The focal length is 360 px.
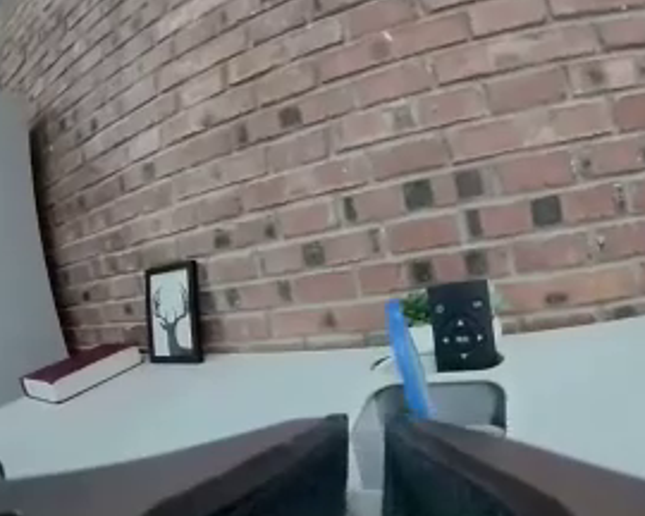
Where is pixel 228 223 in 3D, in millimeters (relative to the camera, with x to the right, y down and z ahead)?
(-180, -65, 680)

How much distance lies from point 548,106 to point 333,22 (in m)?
0.366

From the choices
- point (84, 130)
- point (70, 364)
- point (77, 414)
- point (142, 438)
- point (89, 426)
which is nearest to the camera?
point (142, 438)

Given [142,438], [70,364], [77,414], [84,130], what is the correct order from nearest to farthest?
[142,438] → [77,414] → [70,364] → [84,130]

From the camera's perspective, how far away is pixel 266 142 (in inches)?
24.25

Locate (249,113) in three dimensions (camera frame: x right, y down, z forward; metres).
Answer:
(-0.135, -0.259, 0.622)

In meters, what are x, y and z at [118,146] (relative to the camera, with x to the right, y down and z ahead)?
(-0.491, -0.258, 0.791)

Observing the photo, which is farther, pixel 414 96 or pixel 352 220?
pixel 352 220

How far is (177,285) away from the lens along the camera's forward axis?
2.411 ft

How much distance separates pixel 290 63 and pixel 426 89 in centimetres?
24.3

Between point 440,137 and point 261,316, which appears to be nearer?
point 440,137

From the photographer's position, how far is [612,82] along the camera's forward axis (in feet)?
1.226

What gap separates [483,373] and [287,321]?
0.479m

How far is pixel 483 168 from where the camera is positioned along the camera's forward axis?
1.556 feet

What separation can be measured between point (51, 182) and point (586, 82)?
1.311m

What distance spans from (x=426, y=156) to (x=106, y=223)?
78.1cm

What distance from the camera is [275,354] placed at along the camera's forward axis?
654mm

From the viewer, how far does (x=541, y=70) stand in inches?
16.31

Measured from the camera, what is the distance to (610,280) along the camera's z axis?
42.1cm

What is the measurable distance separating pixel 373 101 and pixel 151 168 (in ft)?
1.668

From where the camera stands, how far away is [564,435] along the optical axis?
0.838ft

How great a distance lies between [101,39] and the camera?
78.2 centimetres

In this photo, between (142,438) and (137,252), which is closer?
(142,438)
